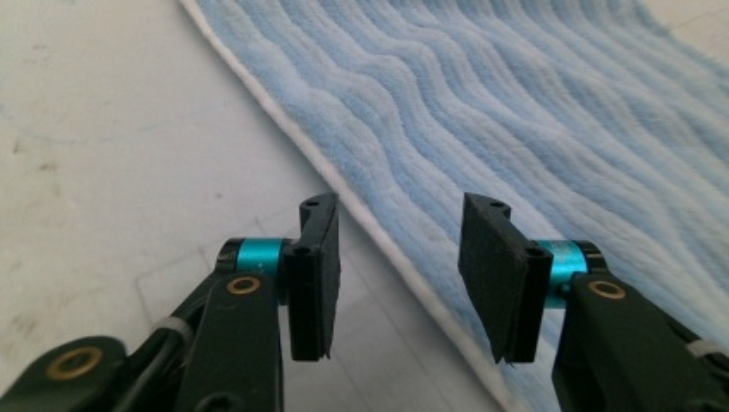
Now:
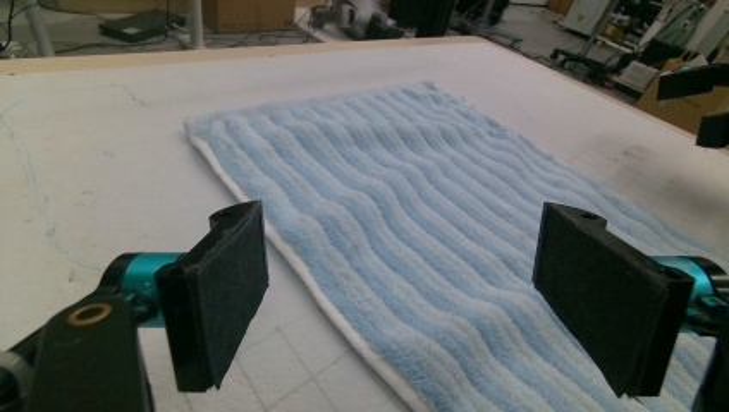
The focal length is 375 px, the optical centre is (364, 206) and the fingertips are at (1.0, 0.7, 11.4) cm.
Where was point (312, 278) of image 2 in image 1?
[324, 160]
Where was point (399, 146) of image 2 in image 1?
[446, 3]
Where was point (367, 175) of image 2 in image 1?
[396, 40]
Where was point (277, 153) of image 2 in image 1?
[283, 7]
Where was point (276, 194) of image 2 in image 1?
[280, 62]
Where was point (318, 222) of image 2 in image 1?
[332, 95]
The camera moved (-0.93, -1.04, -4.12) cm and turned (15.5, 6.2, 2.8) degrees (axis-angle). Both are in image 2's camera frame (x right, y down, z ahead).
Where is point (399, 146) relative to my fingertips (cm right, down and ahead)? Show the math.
In image 1: (446, 3)
Lens distortion: small, but the parallax is too slight for a reliable depth
Depth by eye ≈ 29.1 cm
Right of the camera = (x - centre x) * depth / focal length = (399 - 364) * 29.1 / 375 = 2.7 cm
Down from the camera = (y - centre y) * depth / focal length = (146 - 206) * 29.1 / 375 = -4.7 cm
Offset = (right, down, depth) - fingertips = (2.7, -4.7, 29.1) - (1.0, 0.7, 11.4) = (1.7, -5.4, 17.7) cm
Is that point where the fingertips would close? no
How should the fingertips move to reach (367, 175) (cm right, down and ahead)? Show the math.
In image 1: (396, 40)
Lens distortion: small
With the camera's turn undone = (396, 40) rotated by (-15.5, -6.2, -2.8) degrees = (349, 151)
Shift in y = 151 - 175 = -24 px
Pixels from centre = 151 - 206 = -55 px
Depth = (focal length * move down - pixels from centre * move ahead) / shift = (375 * (-1.04) - (-55) * (-4.12)) / (-24) = (-390 - 226.6) / (-24) = -616.6 / (-24) = 25.7 cm
Right of the camera = (x - centre x) * depth / focal length = (367 - 364) * 25.7 / 375 = 0.2 cm
Down from the camera = (y - centre y) * depth / focal length = (175 - 206) * 25.7 / 375 = -2.1 cm
Offset = (right, down, depth) - fingertips = (0.2, -2.1, 25.7) - (1.0, 0.7, 11.4) = (-0.8, -2.8, 14.3) cm
Is that point where the fingertips would close? no
